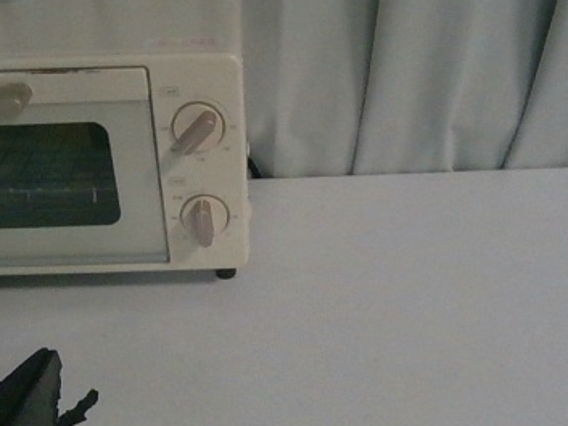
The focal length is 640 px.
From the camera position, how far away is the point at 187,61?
0.405 m

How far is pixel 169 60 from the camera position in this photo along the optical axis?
1.327ft

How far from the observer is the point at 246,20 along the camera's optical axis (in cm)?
56.3

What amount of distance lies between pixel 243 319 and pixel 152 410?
0.352ft

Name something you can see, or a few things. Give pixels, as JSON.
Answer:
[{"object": "oven", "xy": [2, 131]}]

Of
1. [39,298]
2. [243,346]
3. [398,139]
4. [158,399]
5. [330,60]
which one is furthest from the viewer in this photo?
[398,139]

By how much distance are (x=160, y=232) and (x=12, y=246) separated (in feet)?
0.384

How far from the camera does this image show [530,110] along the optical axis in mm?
639

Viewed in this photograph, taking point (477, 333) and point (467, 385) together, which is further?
point (477, 333)

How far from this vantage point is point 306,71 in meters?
0.595

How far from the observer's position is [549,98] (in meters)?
0.630

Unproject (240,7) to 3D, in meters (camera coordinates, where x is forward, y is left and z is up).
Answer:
(0.509, 0.035, 0.165)

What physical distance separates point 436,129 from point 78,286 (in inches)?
14.70

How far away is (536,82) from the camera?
0.621 meters

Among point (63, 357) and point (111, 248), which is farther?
point (111, 248)

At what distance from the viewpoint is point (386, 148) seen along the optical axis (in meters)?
0.655

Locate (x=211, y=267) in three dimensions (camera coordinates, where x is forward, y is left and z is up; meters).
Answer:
(0.507, 0.058, -0.043)

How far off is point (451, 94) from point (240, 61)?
272 mm
